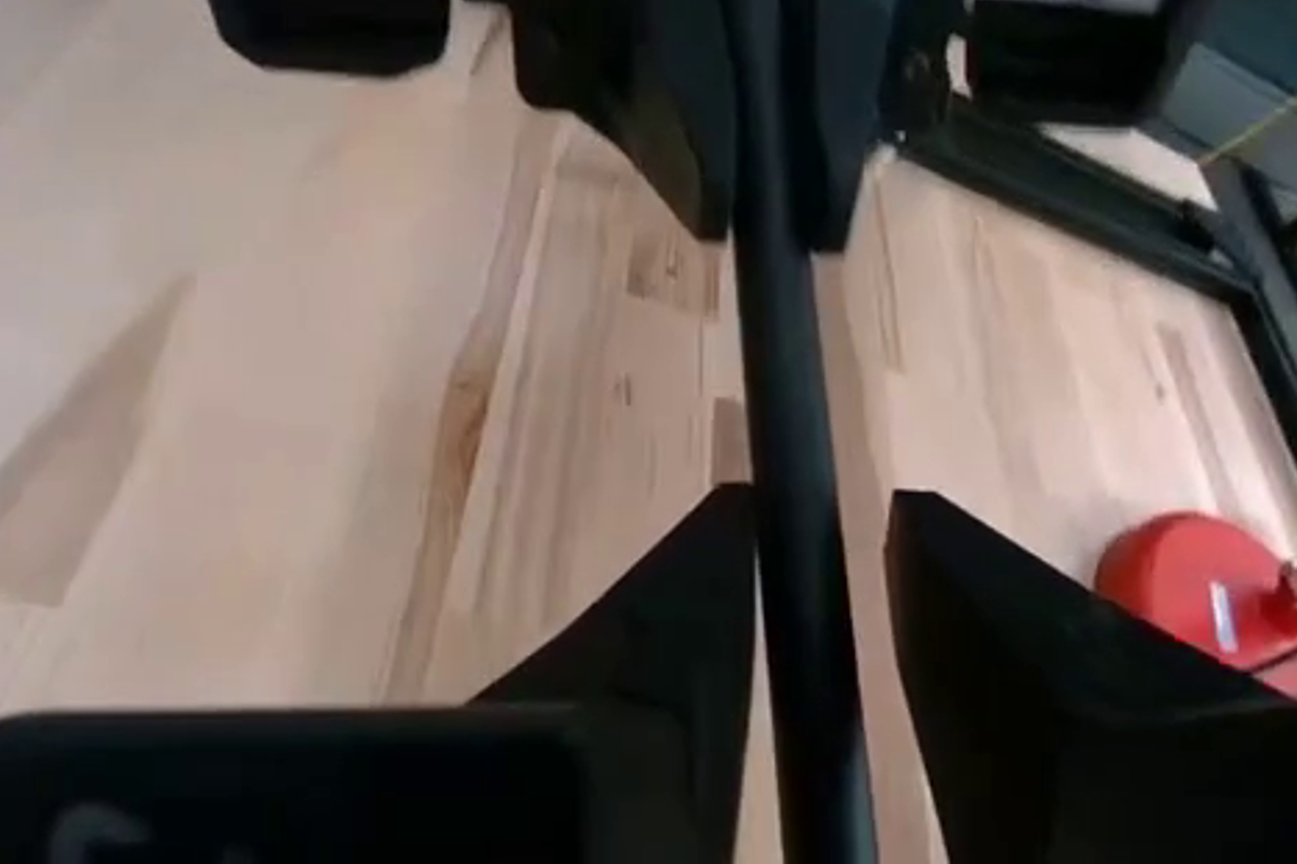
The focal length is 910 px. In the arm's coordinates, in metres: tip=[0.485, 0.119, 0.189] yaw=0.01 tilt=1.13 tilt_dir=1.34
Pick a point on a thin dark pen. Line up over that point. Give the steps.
Thin dark pen: at (773, 281)
Where the gripper would land: (466, 853)
Gap right in the picture ≈ -0.013 m, after correcting for the viewing angle (in raw pixels, the point is right of the landing spot)
Gap up in the picture ≈ 0.024 m
Picture right, in the arm's axes = (cos(yaw), sin(yaw)) = (cos(0.01), sin(0.01)) = (1.000, 0.010)
Picture up, in the arm's axes = (-sin(yaw), cos(yaw)) = (-0.010, 1.000)
Move = gap right × picture right + gap up × picture up = -0.013 × (1.000, 0.010) + 0.024 × (-0.010, 1.000) = (-0.013, 0.024) m
Goal = tip + move = (0.485, 0.119) + (-0.013, 0.024) = (0.472, 0.143) m
Distance to move = √((-0.013)² + 0.024²) = 0.027 m
Lined up to begin with (within 0.02 m)? 0.027 ≥ 0.02, so no
